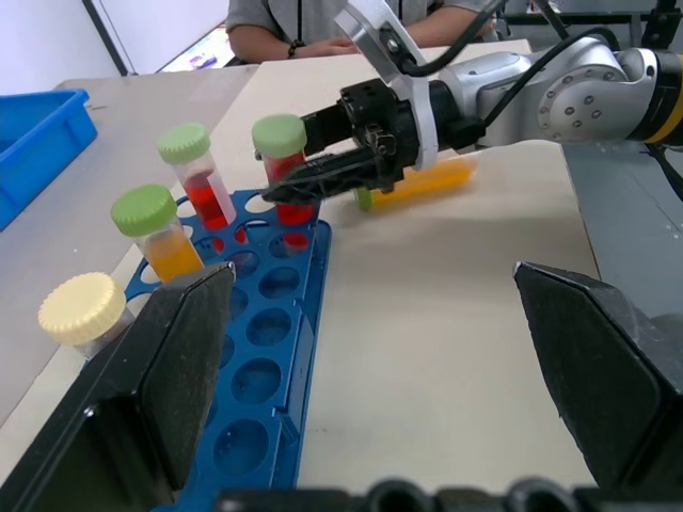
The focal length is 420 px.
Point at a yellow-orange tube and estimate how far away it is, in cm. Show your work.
Position in the image: (422, 182)
Edges: (358, 203), (475, 168)
Span in pixels = √((475 − 358)² + (203 − 168)²) = 122 px
Real span ≈ 11.0 cm
Distance = focal length × real span / span in pixels = 420 × 11.0 / 122 = 37.9 cm
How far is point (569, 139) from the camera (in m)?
0.278
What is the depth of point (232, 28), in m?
0.972
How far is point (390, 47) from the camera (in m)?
0.240
